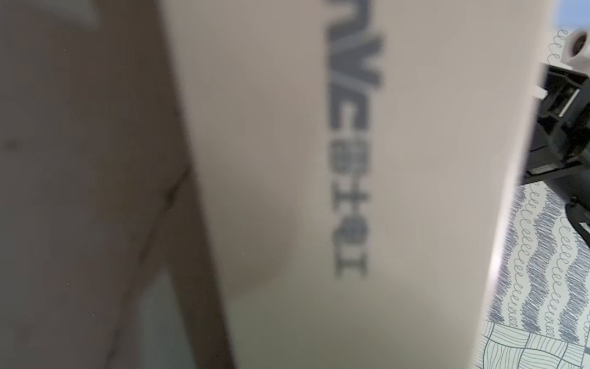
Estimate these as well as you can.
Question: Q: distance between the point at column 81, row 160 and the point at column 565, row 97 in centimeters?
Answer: 29.8 cm

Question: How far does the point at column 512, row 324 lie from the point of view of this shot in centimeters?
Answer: 58.2 cm

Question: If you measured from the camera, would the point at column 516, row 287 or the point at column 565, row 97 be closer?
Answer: the point at column 565, row 97

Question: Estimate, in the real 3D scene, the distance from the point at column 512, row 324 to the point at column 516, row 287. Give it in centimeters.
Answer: 6.4 cm

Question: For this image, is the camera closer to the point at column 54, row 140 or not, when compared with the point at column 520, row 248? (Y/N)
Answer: Y

